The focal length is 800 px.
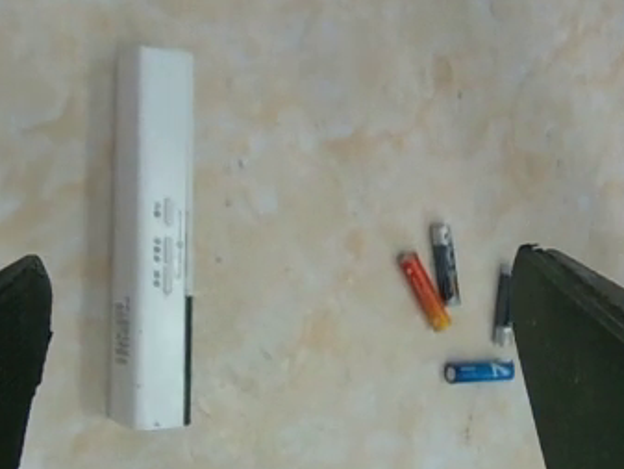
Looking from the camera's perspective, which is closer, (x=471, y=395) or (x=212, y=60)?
(x=212, y=60)

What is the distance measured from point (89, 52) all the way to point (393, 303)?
0.194 meters

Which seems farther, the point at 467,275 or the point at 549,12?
the point at 549,12

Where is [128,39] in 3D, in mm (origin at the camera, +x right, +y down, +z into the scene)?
(-80, -85, 342)

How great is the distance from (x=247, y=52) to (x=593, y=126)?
0.249m

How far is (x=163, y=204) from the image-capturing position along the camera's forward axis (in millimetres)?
319

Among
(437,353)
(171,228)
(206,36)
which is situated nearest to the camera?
(171,228)

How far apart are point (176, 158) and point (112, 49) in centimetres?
6.0

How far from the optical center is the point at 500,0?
0.468 metres

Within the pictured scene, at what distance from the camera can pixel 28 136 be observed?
31.8 centimetres

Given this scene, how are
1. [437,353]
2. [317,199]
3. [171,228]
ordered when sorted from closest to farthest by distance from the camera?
[171,228] → [317,199] → [437,353]

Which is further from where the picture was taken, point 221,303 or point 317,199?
point 317,199

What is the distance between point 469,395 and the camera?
442mm

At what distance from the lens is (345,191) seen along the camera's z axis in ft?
1.317

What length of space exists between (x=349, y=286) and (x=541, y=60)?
0.649ft

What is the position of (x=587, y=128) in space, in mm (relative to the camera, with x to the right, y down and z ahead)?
(173, -67, 504)

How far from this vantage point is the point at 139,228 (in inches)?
12.36

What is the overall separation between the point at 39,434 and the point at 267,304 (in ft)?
0.372

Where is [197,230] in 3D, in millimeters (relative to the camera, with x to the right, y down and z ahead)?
(-51, -2, 357)

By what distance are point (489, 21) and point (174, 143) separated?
0.229 metres

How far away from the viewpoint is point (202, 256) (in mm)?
359

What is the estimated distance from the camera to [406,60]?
1.400 feet

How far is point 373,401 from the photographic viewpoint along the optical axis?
1.333 feet
